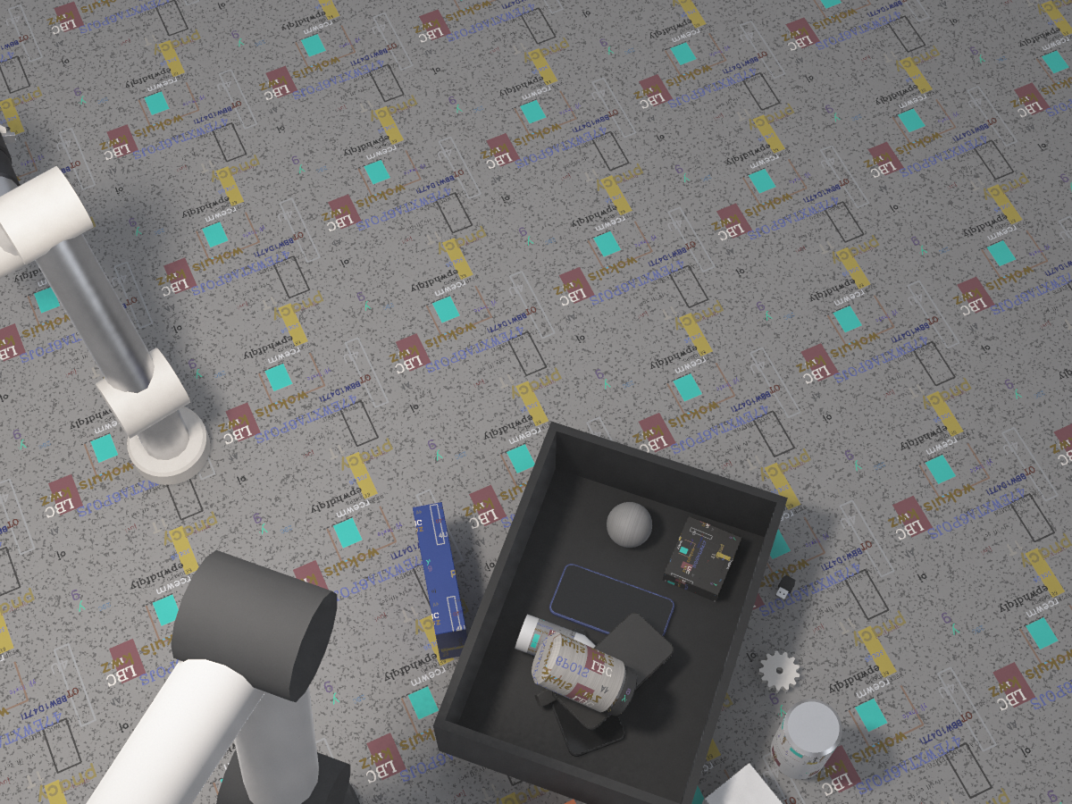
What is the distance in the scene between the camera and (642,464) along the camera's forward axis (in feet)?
6.590

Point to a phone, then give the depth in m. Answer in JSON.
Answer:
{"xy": [606, 601], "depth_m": 2.032}

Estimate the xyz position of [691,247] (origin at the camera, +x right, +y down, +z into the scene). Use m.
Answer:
(0.213, -0.211, 2.260)

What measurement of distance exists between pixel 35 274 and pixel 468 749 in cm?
89.9

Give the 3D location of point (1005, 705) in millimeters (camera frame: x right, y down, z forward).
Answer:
(565, 365, 1988)

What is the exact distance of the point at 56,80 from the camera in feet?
7.805

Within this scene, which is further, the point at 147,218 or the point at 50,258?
the point at 147,218

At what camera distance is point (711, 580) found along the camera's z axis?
6.637 ft

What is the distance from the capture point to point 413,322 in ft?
7.254

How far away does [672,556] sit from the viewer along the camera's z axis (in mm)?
2036

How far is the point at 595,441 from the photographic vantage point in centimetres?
200.5

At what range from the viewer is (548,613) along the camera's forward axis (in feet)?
6.675

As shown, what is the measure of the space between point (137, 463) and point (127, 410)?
6.59 inches

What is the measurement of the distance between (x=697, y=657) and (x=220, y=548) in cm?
61.0

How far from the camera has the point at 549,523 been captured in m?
2.085

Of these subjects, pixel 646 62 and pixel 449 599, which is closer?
pixel 449 599

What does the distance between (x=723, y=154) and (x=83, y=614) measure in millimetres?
1063

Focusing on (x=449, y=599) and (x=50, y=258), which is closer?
(x=50, y=258)
